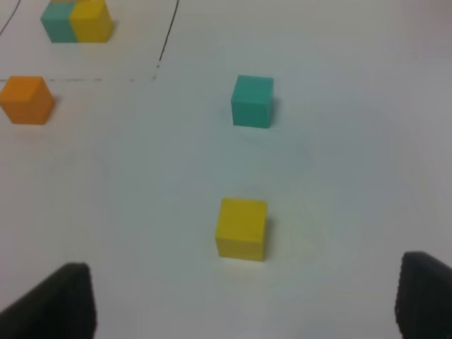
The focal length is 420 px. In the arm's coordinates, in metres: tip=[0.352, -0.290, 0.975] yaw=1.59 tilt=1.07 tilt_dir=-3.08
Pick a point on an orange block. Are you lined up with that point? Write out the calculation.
Orange block: pixel (27, 99)
Where the gripper would land if lowered vertically: below the picture
Error right in the picture ~ -0.215 m
Error up in the picture ~ 0.277 m
Picture right, in the arm's axes = (cos(yaw), sin(yaw)) = (cos(1.59), sin(1.59)) = (-0.019, 1.000)
Picture up, in the arm's axes = (-sin(yaw), cos(yaw)) = (-1.000, -0.019)
Move = error right * picture right + error up * picture up = -0.215 * (-0.019, 1.000) + 0.277 * (-1.000, -0.019) = (-0.273, -0.220) m
Target = tip + move = (0.352, -0.290) + (-0.273, -0.220) = (0.079, -0.510) m
Distance to move = sqrt((-0.273)**2 + (-0.220)**2) = 0.351 m
Lined up (within 0.02 m)? 0.351 >= 0.02, so no
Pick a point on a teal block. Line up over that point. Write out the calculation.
Teal block: pixel (252, 101)
Where the gripper would land if lowered vertically: below the picture
Error right in the picture ~ 0.012 m
Error up in the picture ~ 0.255 m
Picture right, in the arm's axes = (cos(yaw), sin(yaw)) = (cos(1.59), sin(1.59)) = (-0.019, 1.000)
Picture up, in the arm's axes = (-sin(yaw), cos(yaw)) = (-1.000, -0.019)
Move = error right * picture right + error up * picture up = 0.012 * (-0.019, 1.000) + 0.255 * (-1.000, -0.019) = (-0.255, 0.007) m
Target = tip + move = (0.352, -0.290) + (-0.255, 0.007) = (0.097, -0.283) m
Distance to move = sqrt((-0.255)**2 + 0.007**2) = 0.255 m
Lined up to begin with (within 0.02 m)? 0.255 >= 0.02, so no
